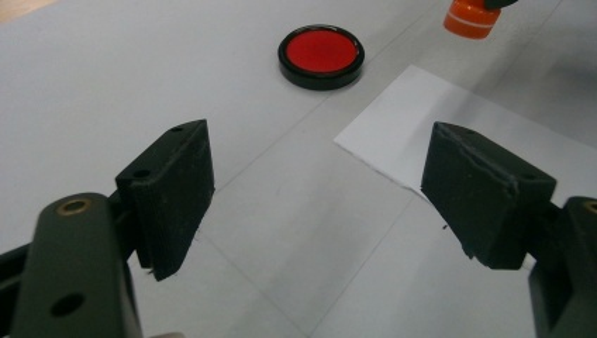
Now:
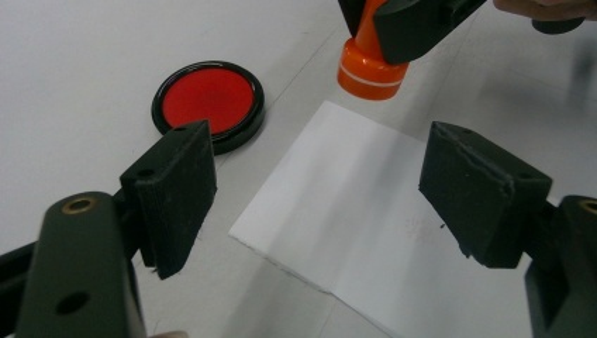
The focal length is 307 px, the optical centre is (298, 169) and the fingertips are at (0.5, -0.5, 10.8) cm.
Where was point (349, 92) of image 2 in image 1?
[452, 32]
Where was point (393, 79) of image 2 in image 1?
[487, 22]
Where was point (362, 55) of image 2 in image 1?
[468, 4]
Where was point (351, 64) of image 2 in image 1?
[458, 10]
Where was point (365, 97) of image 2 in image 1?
[464, 36]
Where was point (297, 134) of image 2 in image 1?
[387, 85]
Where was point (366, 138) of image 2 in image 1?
[443, 94]
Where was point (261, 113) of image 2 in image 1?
[362, 64]
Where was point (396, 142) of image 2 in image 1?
[467, 101]
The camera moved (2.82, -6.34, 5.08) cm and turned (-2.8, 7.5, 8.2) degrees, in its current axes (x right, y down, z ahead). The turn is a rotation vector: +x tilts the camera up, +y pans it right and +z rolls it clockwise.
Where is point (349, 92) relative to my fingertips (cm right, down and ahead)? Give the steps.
In image 1: (452, 32)
Lens distortion: small
Corrected for the turn = (452, 32) rotated by (2.8, -7.5, -8.2) degrees = (387, 4)
Parallax in y = 4 - 92 = -88 px
Pixels from centre = 4 - 169 = -165 px
Depth = (focal length * move down - pixels from centre * move ahead) / parallax = (307 * (-6.34) - (-165) * 5.08) / (-88) = (-1946.38 - (-838.2)) / (-88) = -1108.18 / (-88) = 12.6 cm
Right of the camera = (x - centre x) * depth / focal length = (349 - 298) * 12.6 / 307 = 2.1 cm
Down from the camera = (y - centre y) * depth / focal length = (92 - 169) * 12.6 / 307 = -3.2 cm
From the fingertips = (right, down, depth) - fingertips = (2.1, -3.2, 12.6) - (0.5, -0.5, 10.8) = (1.6, -2.7, 1.8) cm
Between the fingers? no
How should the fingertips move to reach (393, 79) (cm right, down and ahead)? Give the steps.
In image 1: (487, 22)
Lens distortion: small
Corrected for the turn = (487, 22) rotated by (2.8, -7.5, -8.2) degrees = (417, -9)
Parallax in y = -9 - 79 = -88 px
Pixels from centre = -9 - 169 = -178 px
Depth = (focal length * move down - pixels from centre * move ahead) / parallax = (307 * (-6.34) - (-178) * 5.08) / (-88) = (-1946.38 - (-904.24)) / (-88) = -1042.14 / (-88) = 11.8 cm
Right of the camera = (x - centre x) * depth / focal length = (393 - 298) * 11.8 / 307 = 3.7 cm
Down from the camera = (y - centre y) * depth / focal length = (79 - 169) * 11.8 / 307 = -3.5 cm
From the fingertips = (right, down, depth) - fingertips = (3.7, -3.5, 11.8) - (0.5, -0.5, 10.8) = (3.2, -3.0, 1.0) cm
Between the fingers? no
